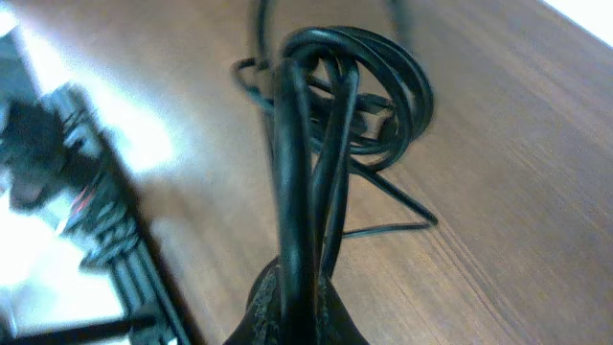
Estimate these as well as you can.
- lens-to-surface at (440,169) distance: 44.1 cm
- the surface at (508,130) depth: 44.9 cm
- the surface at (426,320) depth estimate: 37.8 cm
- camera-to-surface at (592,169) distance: 41.8 cm
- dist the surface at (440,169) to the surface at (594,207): 19.5 cm
